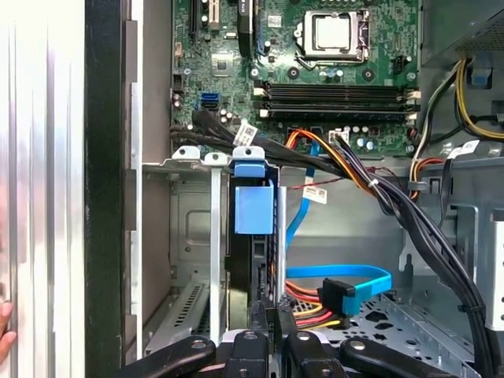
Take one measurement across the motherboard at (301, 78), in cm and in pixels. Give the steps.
Physical size ≈ 24.1 cm
Edges: (172, 78), (416, 78)
Apparent size = 416 − 172 = 244 px
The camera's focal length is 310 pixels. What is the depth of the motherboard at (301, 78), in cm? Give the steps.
Distance = focal length × physical size / apparent size = 310 × 24.1 / 244 = 30.6 cm
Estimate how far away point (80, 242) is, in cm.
33.1
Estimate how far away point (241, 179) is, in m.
0.174
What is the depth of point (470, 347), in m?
0.229
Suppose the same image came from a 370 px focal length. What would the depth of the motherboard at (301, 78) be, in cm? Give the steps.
Distance = focal length × physical size / apparent size = 370 × 24.1 / 244 = 36.5 cm
